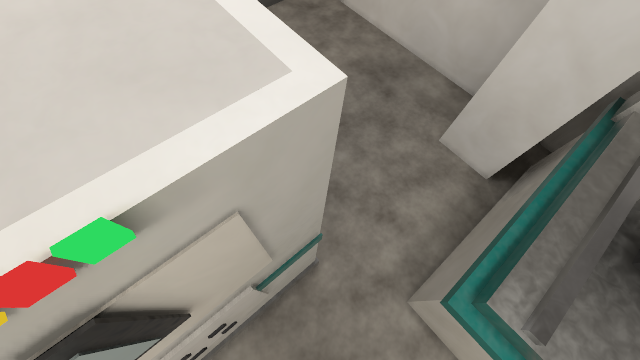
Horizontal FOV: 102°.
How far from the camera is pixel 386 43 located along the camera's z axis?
112.15 inches

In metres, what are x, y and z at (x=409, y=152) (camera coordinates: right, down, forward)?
(0.771, -0.237, 2.227)

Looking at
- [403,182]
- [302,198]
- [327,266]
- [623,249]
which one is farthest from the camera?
[403,182]

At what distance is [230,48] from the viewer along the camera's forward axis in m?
0.343

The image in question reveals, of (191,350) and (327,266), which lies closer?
(191,350)

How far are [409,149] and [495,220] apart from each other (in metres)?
0.851

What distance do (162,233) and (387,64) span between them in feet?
9.362

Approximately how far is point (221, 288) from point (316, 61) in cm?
55.0

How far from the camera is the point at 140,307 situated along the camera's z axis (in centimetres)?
39.2

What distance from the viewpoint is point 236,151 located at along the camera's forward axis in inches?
11.33

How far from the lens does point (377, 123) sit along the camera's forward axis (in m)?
2.351

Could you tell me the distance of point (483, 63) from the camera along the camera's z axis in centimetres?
230.8

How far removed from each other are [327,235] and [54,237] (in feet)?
5.612

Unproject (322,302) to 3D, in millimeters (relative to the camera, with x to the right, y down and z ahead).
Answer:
(16, 796, 1680)

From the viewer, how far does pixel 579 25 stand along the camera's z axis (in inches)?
48.05

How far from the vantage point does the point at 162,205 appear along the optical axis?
270mm

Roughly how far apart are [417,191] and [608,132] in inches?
43.49

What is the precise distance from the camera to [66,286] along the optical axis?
26.0 centimetres

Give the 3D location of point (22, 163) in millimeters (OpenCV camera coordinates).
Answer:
(-295, -16, 256)

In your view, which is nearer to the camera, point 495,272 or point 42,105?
point 42,105

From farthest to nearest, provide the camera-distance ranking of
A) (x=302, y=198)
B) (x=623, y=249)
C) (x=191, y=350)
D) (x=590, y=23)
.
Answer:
(x=590, y=23) > (x=623, y=249) > (x=191, y=350) > (x=302, y=198)

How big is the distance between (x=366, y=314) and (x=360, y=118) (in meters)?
1.594

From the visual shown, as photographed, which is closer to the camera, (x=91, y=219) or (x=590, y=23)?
(x=91, y=219)
